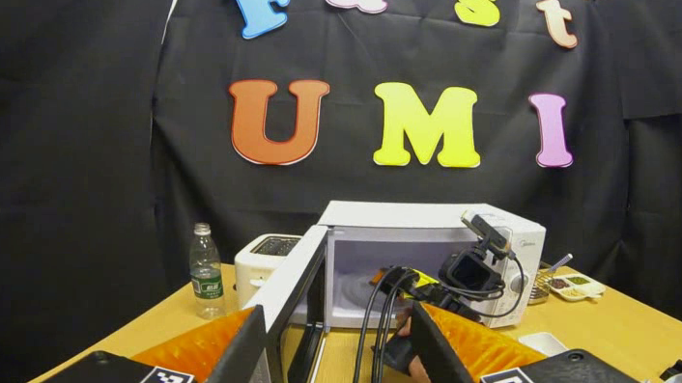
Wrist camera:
Q1. What's the distance from my viewpoint to the white toaster at pixel [269, 256]? I need it in mm. Just the number.
A1. 531

Q2. Quick one: depth of pixel [183, 74]? I need it in mm. Just the number.
A2. 830

Q3. What distance is there between pixel [263, 24] and the white toaster at pixel [269, 256]? I need it in mm. Just the number.
A3. 849

